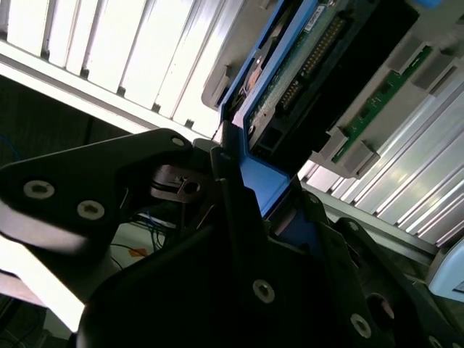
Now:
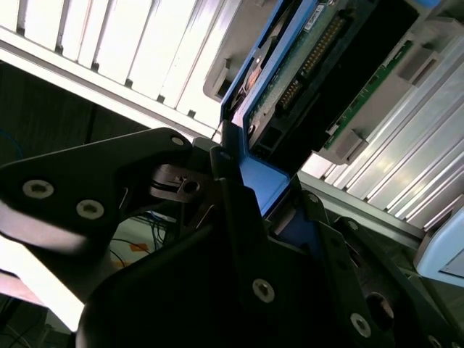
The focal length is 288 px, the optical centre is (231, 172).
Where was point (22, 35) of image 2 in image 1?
[5, 40]
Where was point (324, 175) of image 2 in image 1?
[331, 189]
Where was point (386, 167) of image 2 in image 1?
[398, 180]
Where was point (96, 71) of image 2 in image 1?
[85, 78]
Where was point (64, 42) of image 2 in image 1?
[50, 47]
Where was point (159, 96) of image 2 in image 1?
[154, 104]
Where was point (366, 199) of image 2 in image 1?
[375, 213]
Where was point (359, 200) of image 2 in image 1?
[368, 214]
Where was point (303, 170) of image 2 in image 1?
[308, 183]
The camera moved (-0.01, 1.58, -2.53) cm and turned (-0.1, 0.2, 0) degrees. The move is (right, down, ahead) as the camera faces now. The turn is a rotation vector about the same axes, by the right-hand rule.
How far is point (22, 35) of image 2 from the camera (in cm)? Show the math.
In image 1: (5, 40)
Lens distortion: small
Corrected for the turn = (5, 40) rotated by (0.1, -0.2, 0) degrees = (3, 39)
Parallax in x = 3 − 22 = -19 px
Pixels from centre = 3 − 231 = -228 px
Depth = (focal length × move right − pixels from centre × move ahead) / parallax = (288 × (-0.01) − (-228) × (-2.53)) / (-19) = (-2.88 − 576.84) / (-19) = -579.72 / (-19) = 30.5 cm
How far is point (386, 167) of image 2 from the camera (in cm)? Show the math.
In image 1: (398, 180)
Lens distortion: small
Corrected for the turn = (398, 180) rotated by (0.1, -0.2, 0) degrees = (397, 179)
Parallax in y = 179 − 167 = 12 px
Pixels from centre = 179 − 172 = 7 px
Depth = (focal length × move down − pixels from centre × move ahead) / parallax = (288 × 1.58 − 7 × (-2.53)) / 12 = (455.04 − (-17.71)) / 12 = 472.75 / 12 = 39.4 cm
